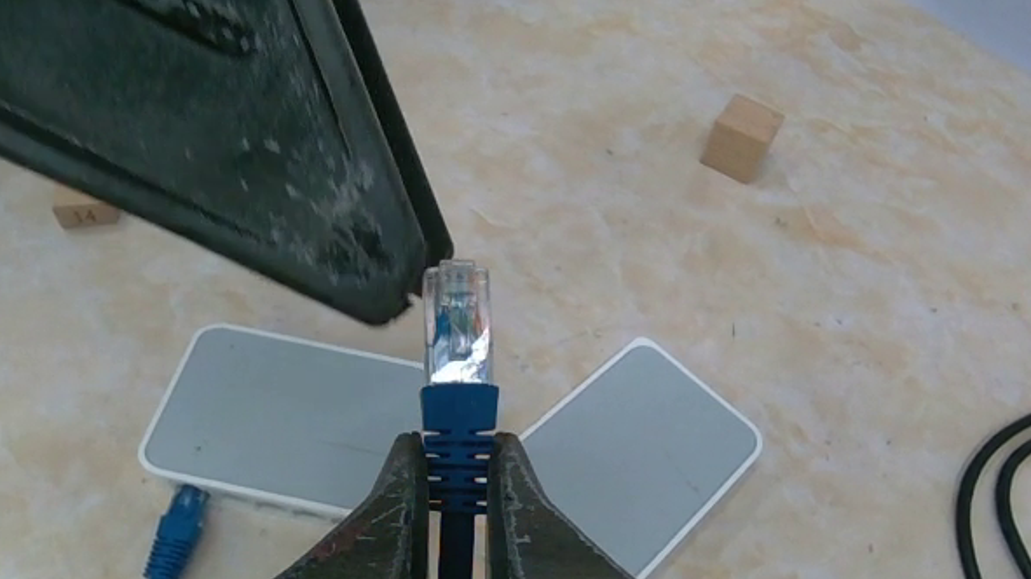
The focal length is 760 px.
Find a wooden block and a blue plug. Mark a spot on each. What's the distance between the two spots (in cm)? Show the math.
Wooden block: pixel (745, 128), depth ~ 40.1 cm
Blue plug: pixel (180, 525), depth ~ 26.9 cm
Offset across the image ~ 30.7 cm
Depth offset = 40.1 - 26.9 = 13.2 cm
Distance = sqrt(offset across the image**2 + depth offset**2) = sqrt(30.7**2 + 13.2**2) = 33.4 cm
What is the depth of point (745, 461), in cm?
29.7
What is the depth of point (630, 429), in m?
0.300
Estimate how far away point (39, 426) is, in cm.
30.1
